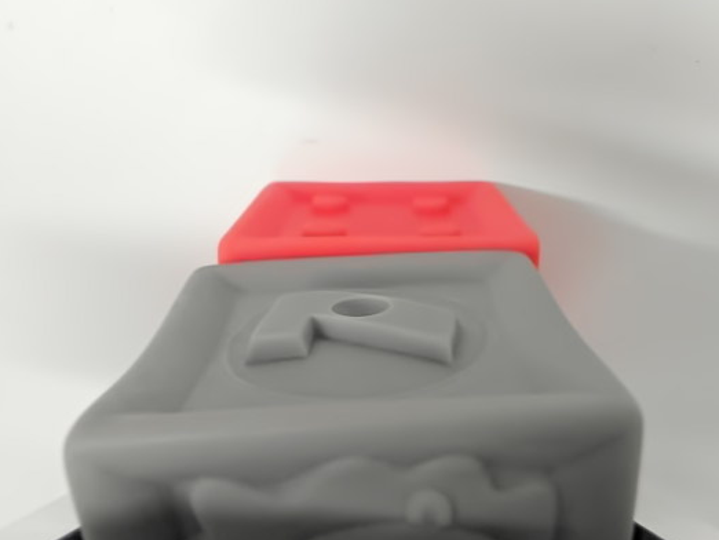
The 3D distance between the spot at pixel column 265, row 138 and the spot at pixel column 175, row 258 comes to 3.7 cm.
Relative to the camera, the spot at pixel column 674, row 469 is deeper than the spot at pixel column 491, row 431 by 11.2 cm.
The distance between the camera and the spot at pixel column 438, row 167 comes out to 16.0 cm.
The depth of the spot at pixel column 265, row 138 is 16.0 cm.
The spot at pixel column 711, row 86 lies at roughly 15.3 cm from the camera.
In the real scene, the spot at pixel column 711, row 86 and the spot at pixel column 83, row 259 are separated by 15.0 cm, point to point.
